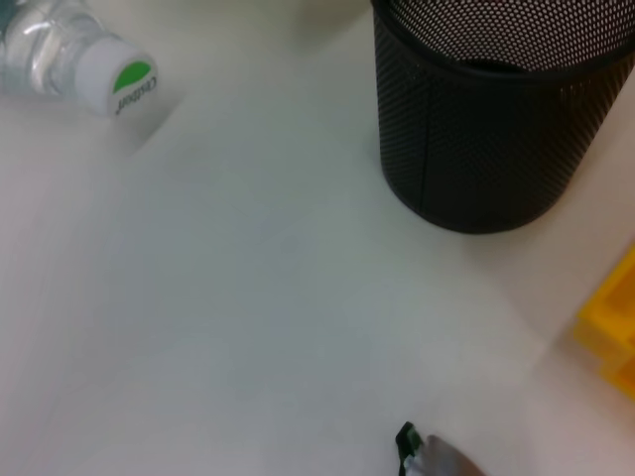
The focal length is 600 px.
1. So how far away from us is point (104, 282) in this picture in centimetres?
25.2 centimeters.
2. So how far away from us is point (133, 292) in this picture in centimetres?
24.9 centimeters.
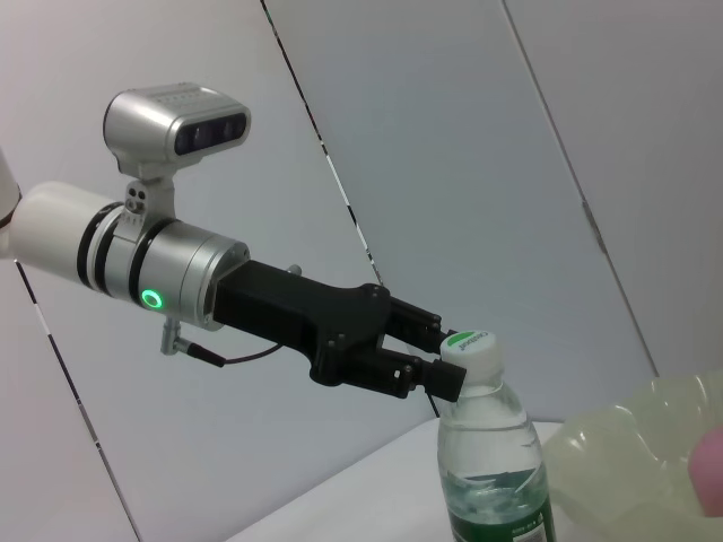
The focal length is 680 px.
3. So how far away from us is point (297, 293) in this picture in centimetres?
40.0 centimeters.
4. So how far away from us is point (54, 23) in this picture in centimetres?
81.2 centimeters.
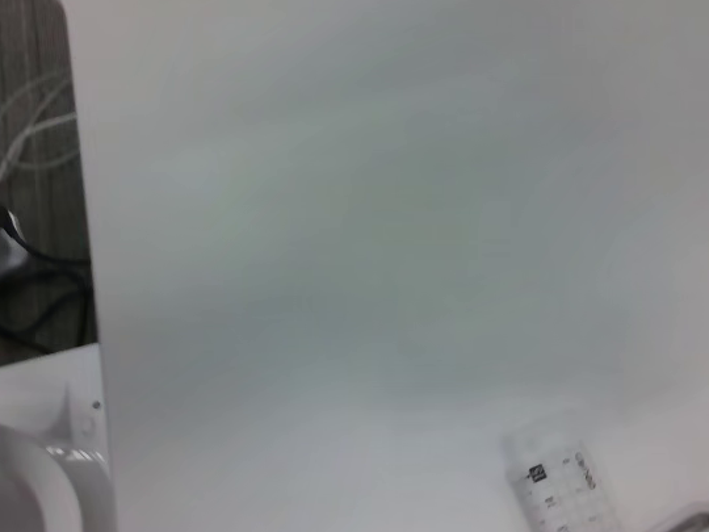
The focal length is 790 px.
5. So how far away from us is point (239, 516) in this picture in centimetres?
30.3 centimeters.
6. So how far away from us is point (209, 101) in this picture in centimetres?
36.8 centimeters.
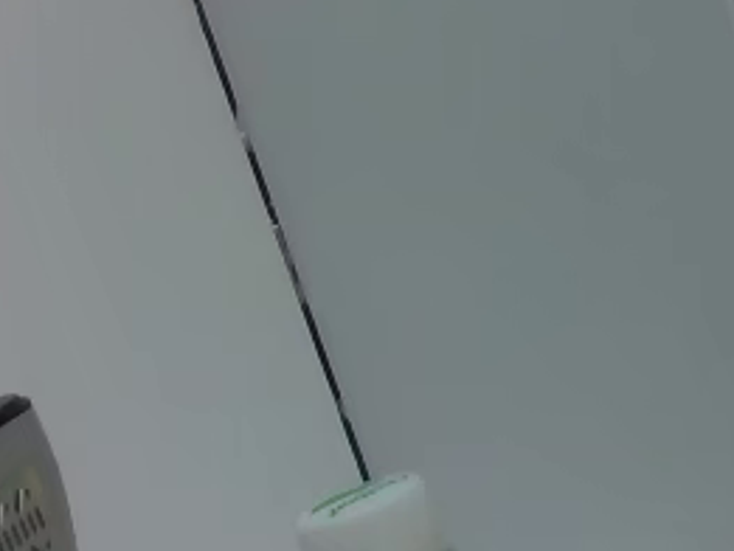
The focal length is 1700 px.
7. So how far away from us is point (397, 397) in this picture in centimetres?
88.3 centimeters.
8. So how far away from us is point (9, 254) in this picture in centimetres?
86.6 centimeters.
